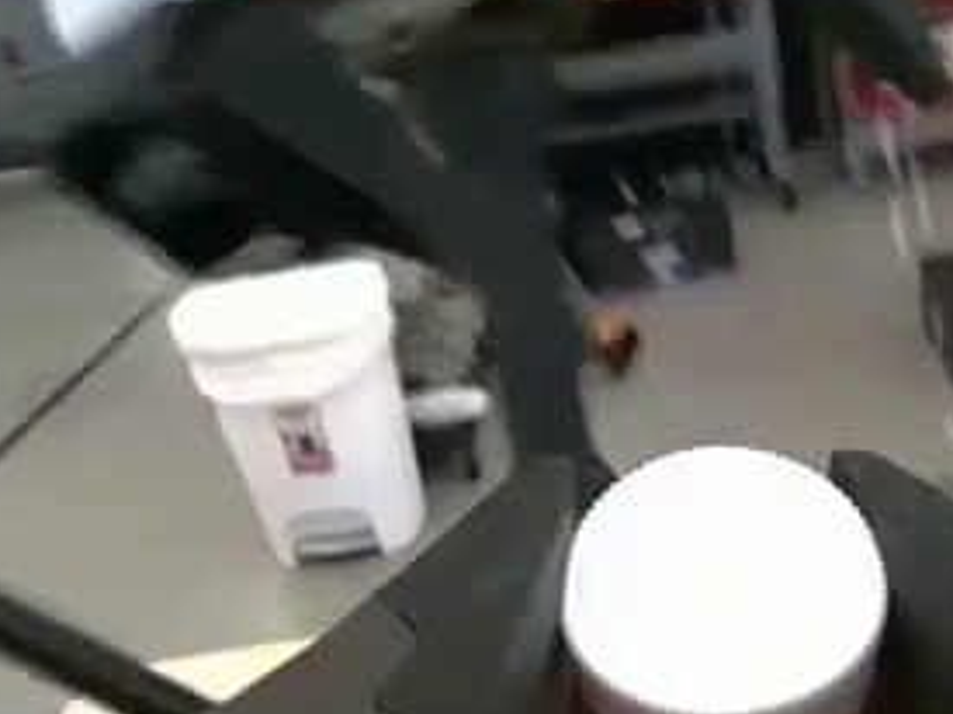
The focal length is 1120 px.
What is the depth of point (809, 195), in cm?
441.1
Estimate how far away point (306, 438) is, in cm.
235.8
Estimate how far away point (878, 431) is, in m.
2.597
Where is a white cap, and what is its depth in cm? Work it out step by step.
Position in the image: (726, 563)
Edges: (578, 670), (875, 545)
Size in the image = √((875 − 578)² + (670 − 545)²) = 322 px
True size ≈ 2.5 cm
Distance from the camera = focal length × true size / size in the image = 1120 × 2.5 / 322 = 8.7 cm
